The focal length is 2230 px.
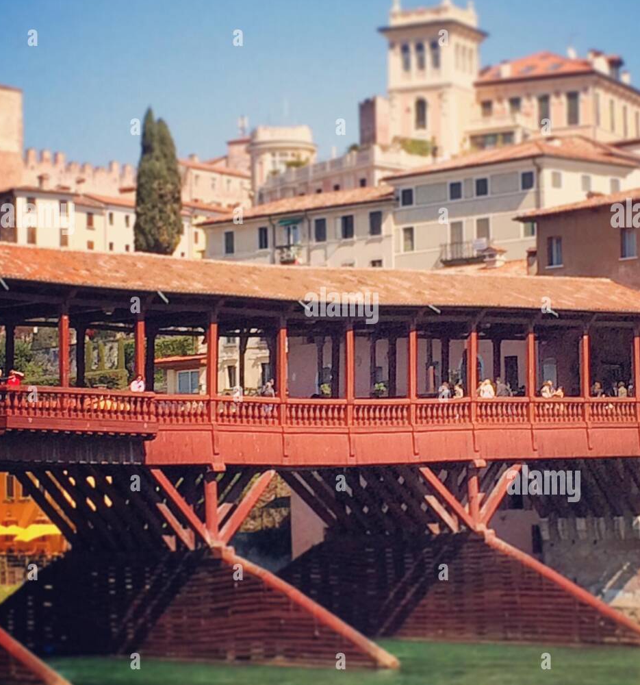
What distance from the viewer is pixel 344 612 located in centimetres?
4982

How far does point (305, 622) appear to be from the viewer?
41828 mm

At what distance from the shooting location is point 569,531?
181ft

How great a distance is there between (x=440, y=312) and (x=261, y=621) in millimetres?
9387

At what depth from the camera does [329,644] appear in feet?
136

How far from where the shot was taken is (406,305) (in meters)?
47.3

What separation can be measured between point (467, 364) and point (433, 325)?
237 centimetres

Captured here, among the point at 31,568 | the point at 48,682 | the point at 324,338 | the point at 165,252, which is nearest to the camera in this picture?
the point at 48,682

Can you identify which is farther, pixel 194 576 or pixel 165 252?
pixel 165 252

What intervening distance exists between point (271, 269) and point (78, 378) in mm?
4945

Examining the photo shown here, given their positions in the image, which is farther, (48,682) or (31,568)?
(31,568)

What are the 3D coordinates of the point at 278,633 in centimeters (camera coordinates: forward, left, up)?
(4190, 77, -547)

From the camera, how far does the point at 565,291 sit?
173 ft

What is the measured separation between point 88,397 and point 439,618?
10461 millimetres

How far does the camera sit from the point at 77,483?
44148 millimetres

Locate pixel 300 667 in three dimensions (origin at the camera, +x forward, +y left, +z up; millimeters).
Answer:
(41519, 369, -6043)

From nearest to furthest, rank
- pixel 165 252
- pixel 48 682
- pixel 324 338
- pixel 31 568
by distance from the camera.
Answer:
1. pixel 48 682
2. pixel 31 568
3. pixel 324 338
4. pixel 165 252

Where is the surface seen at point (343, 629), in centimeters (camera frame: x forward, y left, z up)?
(4163, -45, -535)

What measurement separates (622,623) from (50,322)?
43.8 feet

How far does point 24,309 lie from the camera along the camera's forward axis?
44.3m

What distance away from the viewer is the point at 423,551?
4846cm

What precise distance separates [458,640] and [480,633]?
506 mm

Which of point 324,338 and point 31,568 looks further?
point 324,338
